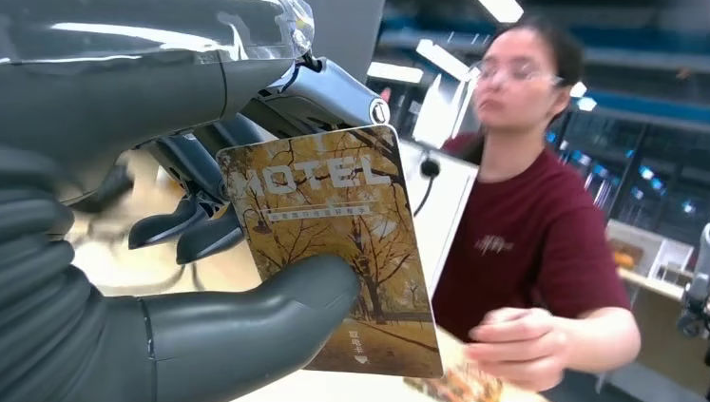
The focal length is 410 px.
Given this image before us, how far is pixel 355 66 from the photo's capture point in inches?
19.09

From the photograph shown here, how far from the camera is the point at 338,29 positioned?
50.4 centimetres

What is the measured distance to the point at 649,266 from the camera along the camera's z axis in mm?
2484

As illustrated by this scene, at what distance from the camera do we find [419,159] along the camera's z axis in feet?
1.656

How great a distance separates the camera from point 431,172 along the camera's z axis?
0.482 m

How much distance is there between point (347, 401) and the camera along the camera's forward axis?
1.278 feet

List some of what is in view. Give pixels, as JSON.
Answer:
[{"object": "HOTEL card", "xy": [345, 242]}]

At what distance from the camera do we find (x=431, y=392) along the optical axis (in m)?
0.451

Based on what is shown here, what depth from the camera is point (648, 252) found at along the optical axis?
250.3 centimetres
